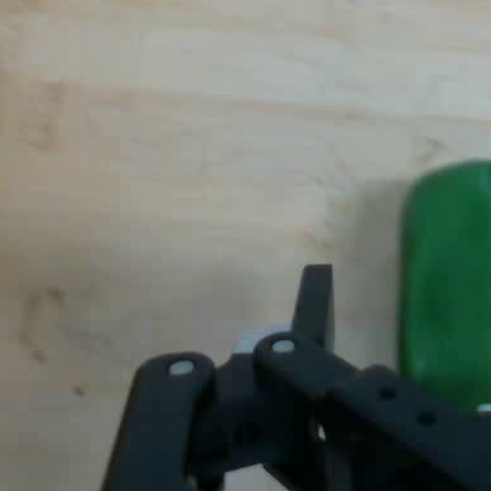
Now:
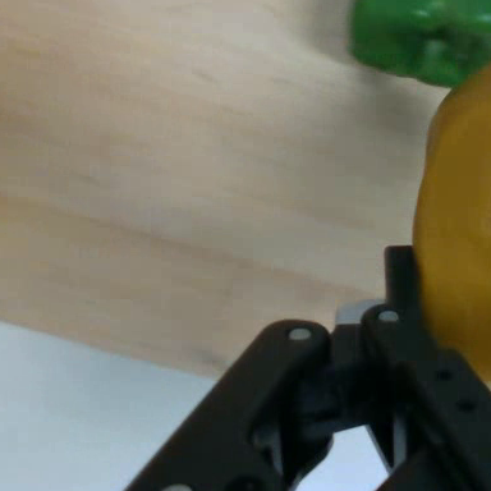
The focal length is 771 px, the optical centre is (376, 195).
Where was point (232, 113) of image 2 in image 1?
out of view
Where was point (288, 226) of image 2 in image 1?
out of view
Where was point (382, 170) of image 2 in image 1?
out of view
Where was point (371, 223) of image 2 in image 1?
out of view
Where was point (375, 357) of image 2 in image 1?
on the gripper
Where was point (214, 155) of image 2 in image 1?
out of view
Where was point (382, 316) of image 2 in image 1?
on the gripper
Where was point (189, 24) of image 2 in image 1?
hidden
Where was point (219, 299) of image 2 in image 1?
out of view
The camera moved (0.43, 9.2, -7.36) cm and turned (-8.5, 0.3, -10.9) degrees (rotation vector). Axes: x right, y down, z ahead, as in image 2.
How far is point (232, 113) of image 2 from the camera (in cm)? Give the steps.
Same point in image 1: out of view, so can't triangulate
Depth by eye: about 29.9 cm
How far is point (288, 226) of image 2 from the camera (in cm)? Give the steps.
Same point in image 1: out of view, so can't triangulate
Depth by eye: about 29.3 cm
